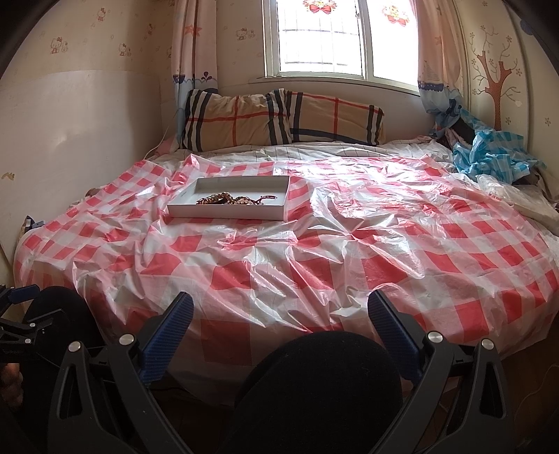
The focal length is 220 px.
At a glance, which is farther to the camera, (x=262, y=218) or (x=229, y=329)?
(x=262, y=218)

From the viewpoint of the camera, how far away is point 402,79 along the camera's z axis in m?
1.069

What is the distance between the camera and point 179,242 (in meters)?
0.388

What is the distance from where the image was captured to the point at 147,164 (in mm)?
834

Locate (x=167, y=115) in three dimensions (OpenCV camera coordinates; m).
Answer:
(-0.799, -0.840, 1.196)

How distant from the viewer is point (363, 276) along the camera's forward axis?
0.874 ft

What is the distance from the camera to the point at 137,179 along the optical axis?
0.769m

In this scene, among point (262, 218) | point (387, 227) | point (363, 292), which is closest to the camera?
point (363, 292)

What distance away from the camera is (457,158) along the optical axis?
824mm

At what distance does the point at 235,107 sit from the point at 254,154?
1.163ft

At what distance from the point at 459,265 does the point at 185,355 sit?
411 mm

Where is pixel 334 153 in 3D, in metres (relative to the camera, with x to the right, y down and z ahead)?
(0.250, -0.373, 0.929)

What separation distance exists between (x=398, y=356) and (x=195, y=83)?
4.839 feet

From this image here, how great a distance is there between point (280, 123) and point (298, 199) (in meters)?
0.777

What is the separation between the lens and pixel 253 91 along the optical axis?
1.117 meters

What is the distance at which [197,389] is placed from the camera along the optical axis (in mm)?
220

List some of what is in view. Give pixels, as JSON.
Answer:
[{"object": "beads", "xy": [227, 199]}]

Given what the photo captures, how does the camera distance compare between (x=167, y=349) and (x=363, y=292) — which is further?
(x=363, y=292)
